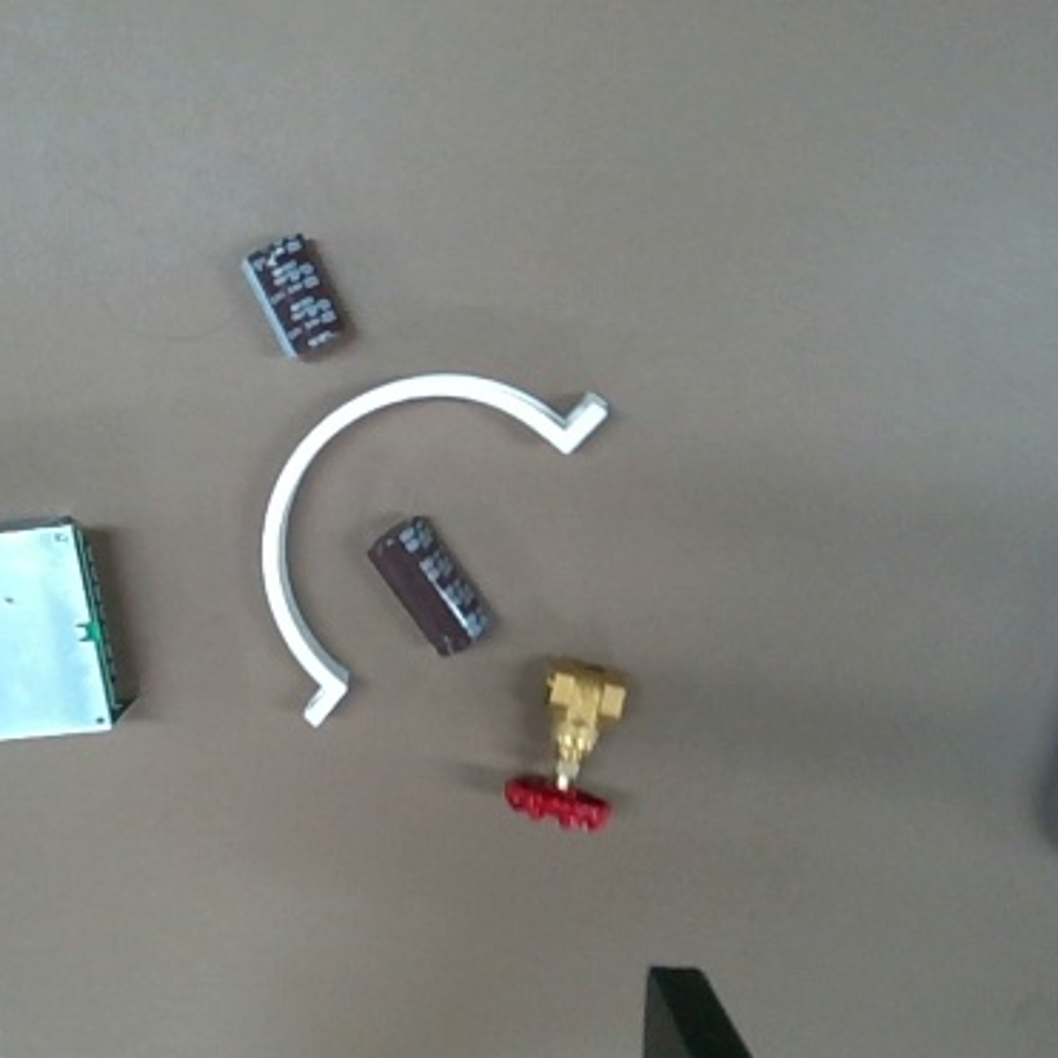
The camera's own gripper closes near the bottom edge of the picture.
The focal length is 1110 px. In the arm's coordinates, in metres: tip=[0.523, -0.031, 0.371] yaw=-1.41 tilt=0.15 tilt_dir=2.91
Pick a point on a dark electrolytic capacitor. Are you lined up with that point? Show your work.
Dark electrolytic capacitor: at (420, 568)
Spot straight below the gripper: (410, 570)
Gap right in the picture ≈ 0.004 m
Gap up in the picture ≈ 0.000 m
Picture right, in the arm's axes = (cos(yaw), sin(yaw)) = (cos(-1.41), sin(-1.41)) = (0.160, -0.987)
Picture up, in the arm's axes = (-sin(yaw), cos(yaw)) = (0.987, 0.160)
Move = gap right * picture right + gap up * picture up = 0.004 * (0.160, -0.987) + 0.000 * (0.987, 0.160) = (0.001, -0.004) m
Goal = tip + move = (0.523, -0.031) + (0.001, -0.004) = (0.524, -0.035) m
Length of the move = sqrt(0.001^2 + (-0.004)^2) = 0.004 m
Lined up (within 0.02 m)? 0.004 < 0.02, so yes
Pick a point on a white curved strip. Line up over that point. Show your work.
White curved strip: at (560, 432)
Spot straight below the gripper: (410, 570)
Gap right in the picture ≈ 0.066 m
Gap up in the picture ≈ 0.060 m
Picture right, in the arm's axes = (cos(yaw), sin(yaw)) = (cos(-1.41), sin(-1.41)) = (0.160, -0.987)
Picture up, in the arm's axes = (-sin(yaw), cos(yaw)) = (0.987, 0.160)
Move = gap right * picture right + gap up * picture up = 0.066 * (0.160, -0.987) + 0.060 * (0.987, 0.160) = (0.070, -0.056) m
Goal = tip + move = (0.523, -0.031) + (0.070, -0.056) = (0.593, -0.087) m
Length of the move = sqrt(0.070^2 + (-0.056)^2) = 0.090 m
Lined up before the move (within 0.02 m)? 0.090 >= 0.02, so no
